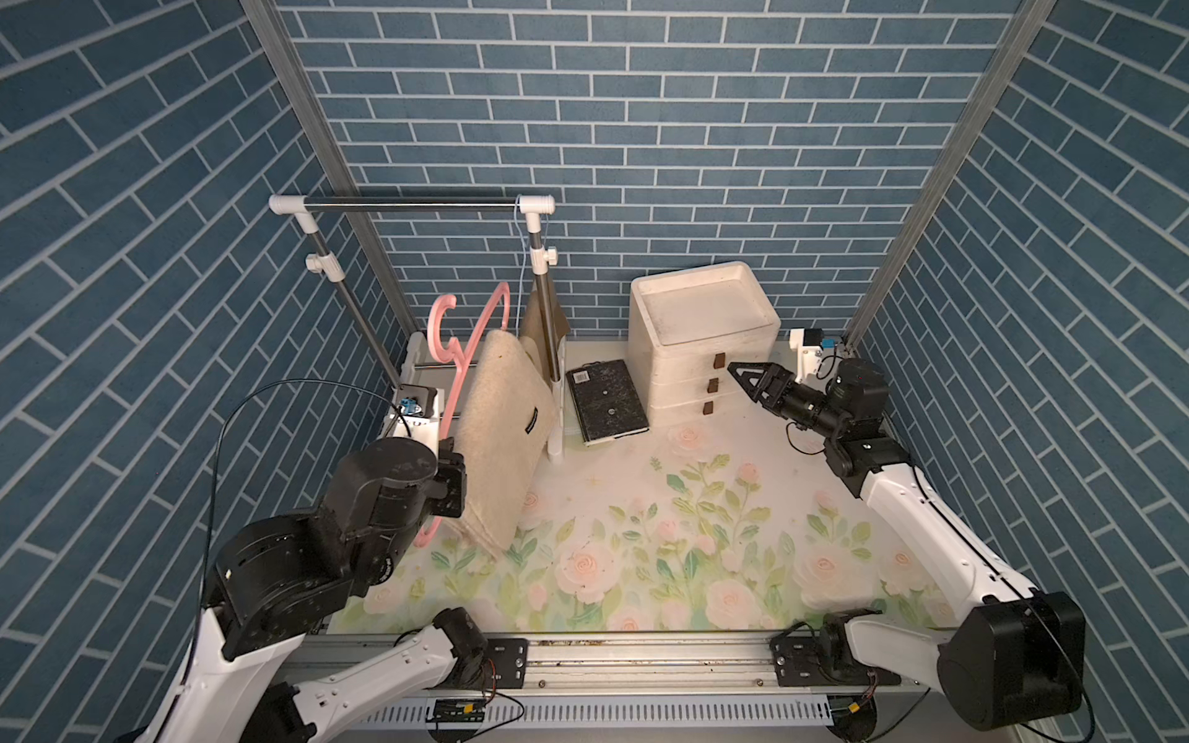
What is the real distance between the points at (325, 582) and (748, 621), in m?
0.697
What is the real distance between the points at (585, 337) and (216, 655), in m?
1.018
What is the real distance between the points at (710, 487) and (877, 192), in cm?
71.1
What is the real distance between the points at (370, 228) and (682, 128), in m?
0.690
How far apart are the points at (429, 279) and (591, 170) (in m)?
0.495
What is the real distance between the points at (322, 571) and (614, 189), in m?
0.834
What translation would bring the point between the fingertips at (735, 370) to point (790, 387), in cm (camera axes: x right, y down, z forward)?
6.4, 2.8, -7.7
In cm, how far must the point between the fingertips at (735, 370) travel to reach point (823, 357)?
13.7
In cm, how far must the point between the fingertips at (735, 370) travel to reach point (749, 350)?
19.0
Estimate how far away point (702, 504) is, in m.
0.938
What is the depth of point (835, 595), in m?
0.828
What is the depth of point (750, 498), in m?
0.947
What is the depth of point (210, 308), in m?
0.632
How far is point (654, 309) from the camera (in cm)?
95.4
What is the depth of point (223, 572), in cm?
33.5
